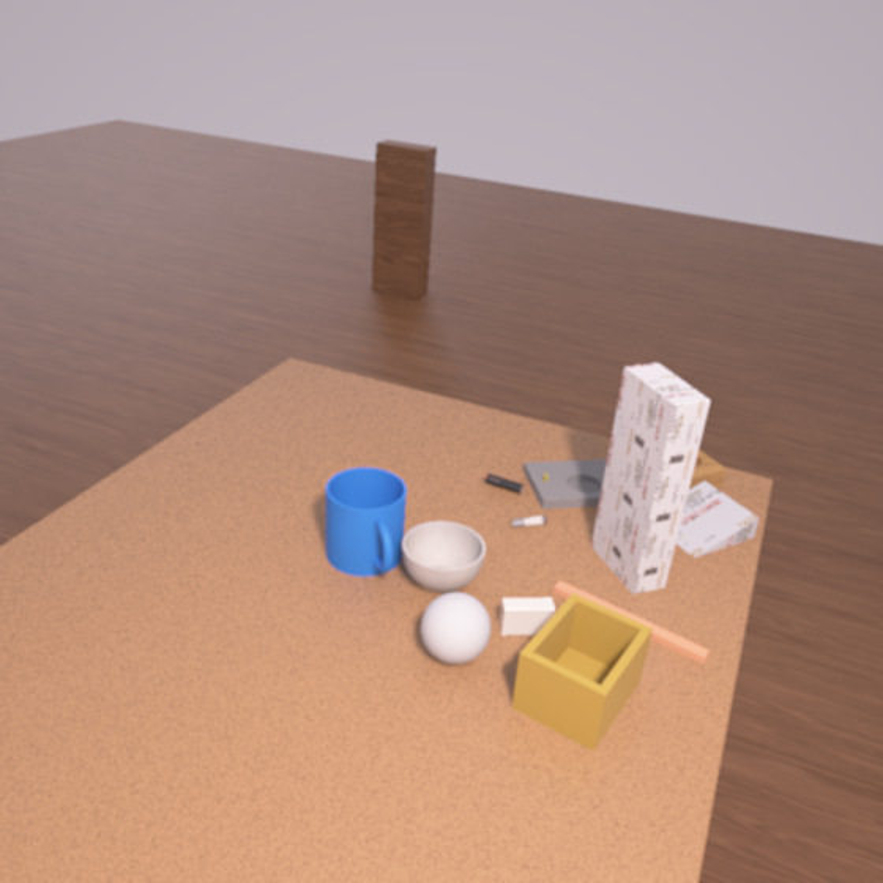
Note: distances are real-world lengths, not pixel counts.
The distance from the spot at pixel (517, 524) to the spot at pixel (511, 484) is 0.080 m.
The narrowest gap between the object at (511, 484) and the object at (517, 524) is 0.056 m.
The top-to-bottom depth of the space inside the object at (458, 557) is 0.044 m.
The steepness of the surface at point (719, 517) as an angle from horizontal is 16 deg.
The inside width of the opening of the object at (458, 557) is 0.082 m.
